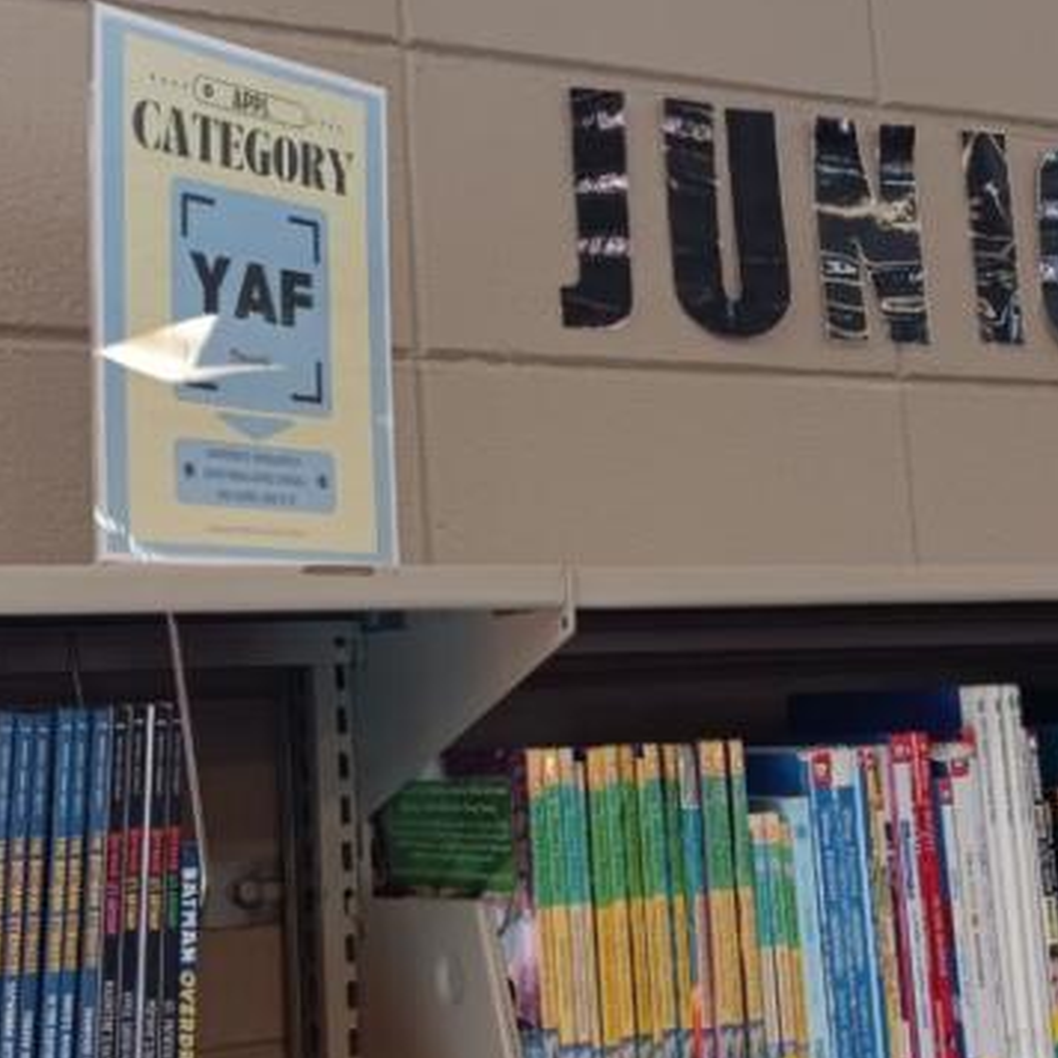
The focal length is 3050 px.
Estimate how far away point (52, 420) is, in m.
1.741
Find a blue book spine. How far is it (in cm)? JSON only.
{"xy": [87, 955], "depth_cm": 146.5}
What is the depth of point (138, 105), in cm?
150.2
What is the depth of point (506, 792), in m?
1.604
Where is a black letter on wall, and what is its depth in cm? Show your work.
Position in the image: (744, 212)
Edge pixels: (705, 105), (741, 334)
Size in pixels = sqrt((741 - 705)^2 + (334 - 105)^2) = 232 px
Physical size: about 15.2 cm
Depth = focal length * physical size / size in pixels = 3050 * 15.2 / 232 = 199.8 cm
